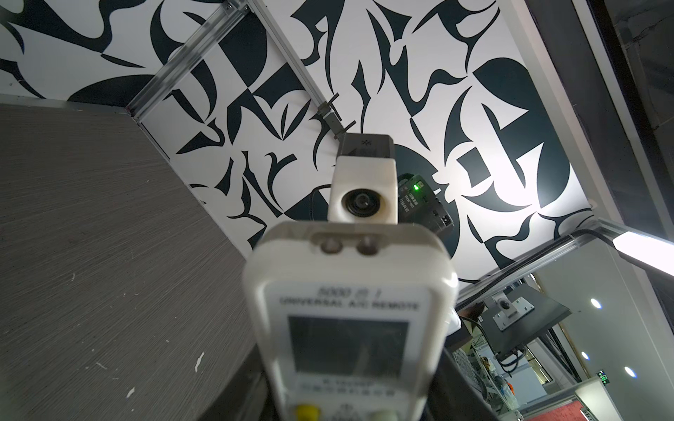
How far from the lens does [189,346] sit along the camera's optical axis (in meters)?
0.457

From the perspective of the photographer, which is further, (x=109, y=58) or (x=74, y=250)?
(x=109, y=58)

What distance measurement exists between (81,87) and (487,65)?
3.168ft

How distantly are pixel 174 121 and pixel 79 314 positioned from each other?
51.7 centimetres

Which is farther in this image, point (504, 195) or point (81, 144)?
point (504, 195)

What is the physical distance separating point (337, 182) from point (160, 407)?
0.505m

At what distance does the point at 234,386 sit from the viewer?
0.062m

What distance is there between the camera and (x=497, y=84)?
0.615m

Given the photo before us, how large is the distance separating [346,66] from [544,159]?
0.593 meters

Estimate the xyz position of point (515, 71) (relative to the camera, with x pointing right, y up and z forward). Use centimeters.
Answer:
(43.6, 31.1, 60.4)

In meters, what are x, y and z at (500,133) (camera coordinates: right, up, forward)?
(0.422, 0.173, 0.644)

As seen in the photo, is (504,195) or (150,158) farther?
(504,195)

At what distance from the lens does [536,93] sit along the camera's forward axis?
612 millimetres

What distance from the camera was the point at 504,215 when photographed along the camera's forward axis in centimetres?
69.8

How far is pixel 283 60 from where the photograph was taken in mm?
636

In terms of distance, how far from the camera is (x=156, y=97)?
26.14 inches

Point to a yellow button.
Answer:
(306, 412)

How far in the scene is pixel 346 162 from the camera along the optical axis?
0.112m
